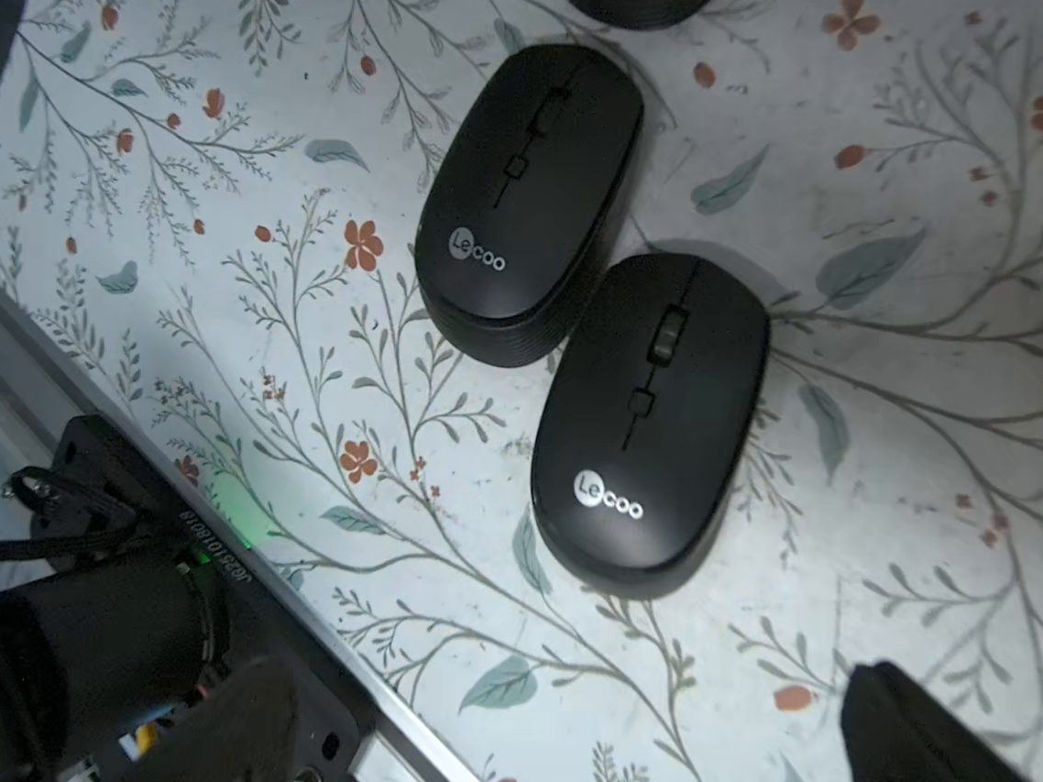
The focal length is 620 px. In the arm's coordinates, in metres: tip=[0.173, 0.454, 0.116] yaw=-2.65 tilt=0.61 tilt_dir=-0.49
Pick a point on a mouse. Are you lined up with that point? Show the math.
Mouse: at (647, 412)
Going straight down, the gripper lands at: (682, 554)
Offset right in the picture ~ -0.010 m
Offset up in the picture ~ 0.035 m
Picture right, in the arm's axes = (cos(yaw), sin(yaw)) = (cos(-2.65), sin(-2.65)) = (-0.882, -0.472)
Picture up, in the arm's axes = (-sin(yaw), cos(yaw)) = (0.472, -0.882)
Move = offset right * picture right + offset up * picture up = -0.010 * (-0.882, -0.472) + 0.035 * (0.472, -0.882) = (0.025, -0.026) m
Goal = tip + move = (0.173, 0.454) + (0.025, -0.026) = (0.198, 0.428) m
Length of the move = sqrt(0.025**2 + (-0.026)**2) = 0.036 m
Lined up (within 0.02 m)? 0.036 >= 0.02, so no
